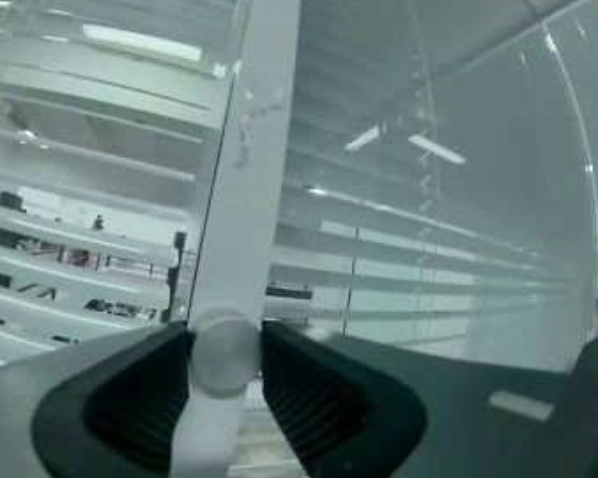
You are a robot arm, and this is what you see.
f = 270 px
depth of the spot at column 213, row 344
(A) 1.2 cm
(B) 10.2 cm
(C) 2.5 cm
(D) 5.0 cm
B
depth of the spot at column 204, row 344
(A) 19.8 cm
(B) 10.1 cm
B
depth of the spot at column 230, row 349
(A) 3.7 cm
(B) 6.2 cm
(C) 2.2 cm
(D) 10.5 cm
D
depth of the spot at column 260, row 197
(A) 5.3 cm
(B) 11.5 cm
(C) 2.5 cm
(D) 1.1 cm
B
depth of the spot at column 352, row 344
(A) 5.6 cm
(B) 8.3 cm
B
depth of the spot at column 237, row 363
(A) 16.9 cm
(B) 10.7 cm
B
